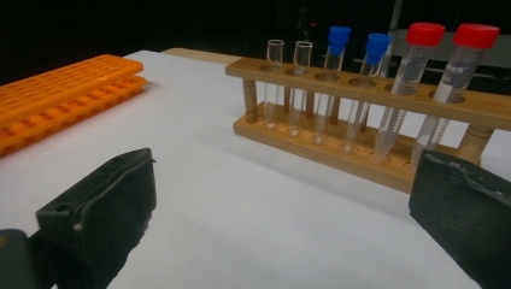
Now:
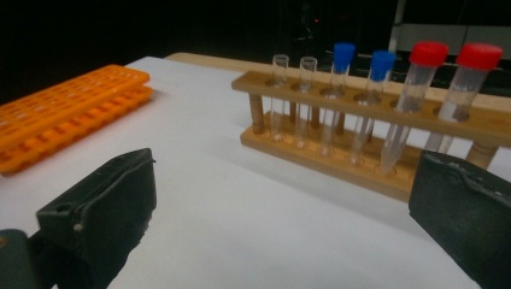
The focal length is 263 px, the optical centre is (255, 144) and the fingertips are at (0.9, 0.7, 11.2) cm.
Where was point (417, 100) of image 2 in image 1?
[412, 83]
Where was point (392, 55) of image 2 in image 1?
[388, 37]
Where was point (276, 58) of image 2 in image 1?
[271, 42]
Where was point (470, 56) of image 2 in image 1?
[467, 34]
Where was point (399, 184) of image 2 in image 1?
[393, 172]
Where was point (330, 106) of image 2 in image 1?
[325, 90]
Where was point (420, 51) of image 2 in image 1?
[415, 30]
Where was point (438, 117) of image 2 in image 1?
[433, 99]
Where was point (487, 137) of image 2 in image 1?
[483, 119]
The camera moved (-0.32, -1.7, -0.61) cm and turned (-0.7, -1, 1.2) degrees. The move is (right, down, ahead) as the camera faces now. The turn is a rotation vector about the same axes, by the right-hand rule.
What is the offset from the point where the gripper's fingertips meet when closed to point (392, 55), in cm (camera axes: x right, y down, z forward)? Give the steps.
In image 1: (388, 37)
Lens distortion: small
Corrected for the turn = (388, 37) rotated by (0.7, 1, -1.2) degrees = (392, 29)
Shift in y = 29 - 55 = -26 px
Pixels from centre = 29 - 144 = -115 px
Depth = (focal length * move down - pixels from centre * move ahead) / shift = (263 * (-1.7) - (-115) * (-0.61)) / (-26) = (-447.1 - 70.15) / (-26) = -517.25 / (-26) = 19.9 cm
Right of the camera = (x - centre x) * depth / focal length = (392 - 255) * 19.9 / 263 = 10.4 cm
Down from the camera = (y - centre y) * depth / focal length = (55 - 144) * 19.9 / 263 = -6.7 cm
From the fingertips = (right, down, depth) - fingertips = (10.4, -6.7, 19.9) - (0.9, 0.7, 11.2) = (9.5, -7.4, 8.7) cm
Would closing now pinch that exact spot? no
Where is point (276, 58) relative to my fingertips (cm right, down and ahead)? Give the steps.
In image 1: (271, 42)
Lens distortion: small
Corrected for the turn = (271, 42) rotated by (0.7, 1, -1.2) degrees = (274, 38)
Shift in y = 38 - 58 = -20 px
Pixels from centre = 38 - 144 = -106 px
Depth = (focal length * move down - pixels from centre * move ahead) / shift = (263 * (-1.7) - (-106) * (-0.61)) / (-20) = (-447.1 - 64.66) / (-20) = -511.76 / (-20) = 25.6 cm
Right of the camera = (x - centre x) * depth / focal length = (276 - 255) * 25.6 / 263 = 2.0 cm
Down from the camera = (y - centre y) * depth / focal length = (58 - 144) * 25.6 / 263 = -8.4 cm
From the fingertips = (right, down, depth) - fingertips = (2.0, -8.4, 25.6) - (0.9, 0.7, 11.2) = (1.1, -9.1, 14.4) cm
Would closing now pinch that exact spot? no
